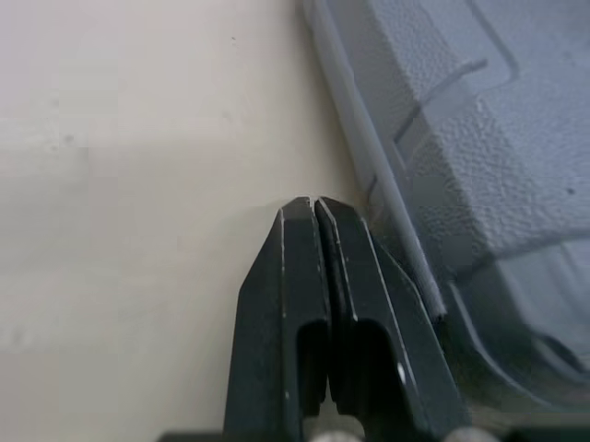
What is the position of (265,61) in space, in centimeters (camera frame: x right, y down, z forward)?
(-1.2, -6.1, 13.6)

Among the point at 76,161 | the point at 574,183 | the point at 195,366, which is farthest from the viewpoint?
the point at 76,161

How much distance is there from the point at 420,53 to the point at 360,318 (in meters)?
0.059

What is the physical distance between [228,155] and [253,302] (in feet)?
0.202

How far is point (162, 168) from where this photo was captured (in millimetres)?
108

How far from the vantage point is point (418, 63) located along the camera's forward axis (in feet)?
0.252

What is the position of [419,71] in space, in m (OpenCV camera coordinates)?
(0.027, -0.032, 0.076)

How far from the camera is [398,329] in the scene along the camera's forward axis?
0.182ft

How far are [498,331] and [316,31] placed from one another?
11.2 cm

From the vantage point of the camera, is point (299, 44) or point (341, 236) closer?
point (341, 236)

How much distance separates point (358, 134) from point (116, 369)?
0.271ft

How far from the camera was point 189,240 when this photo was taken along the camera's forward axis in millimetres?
98

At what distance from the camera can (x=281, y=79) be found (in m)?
0.132

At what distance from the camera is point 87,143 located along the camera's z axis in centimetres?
11.1

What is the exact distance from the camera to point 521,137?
0.211 feet

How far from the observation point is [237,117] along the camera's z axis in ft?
0.389

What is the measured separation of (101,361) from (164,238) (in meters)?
0.033

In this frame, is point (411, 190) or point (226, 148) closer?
point (411, 190)

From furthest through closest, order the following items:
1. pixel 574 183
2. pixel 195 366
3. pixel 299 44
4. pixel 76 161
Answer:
pixel 299 44 > pixel 76 161 > pixel 195 366 > pixel 574 183

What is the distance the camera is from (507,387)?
0.200 ft

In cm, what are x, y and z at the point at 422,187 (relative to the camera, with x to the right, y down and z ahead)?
(2.5, -0.6, 7.0)

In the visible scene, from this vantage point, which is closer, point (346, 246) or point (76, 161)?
point (346, 246)

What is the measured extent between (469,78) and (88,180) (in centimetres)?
10.3
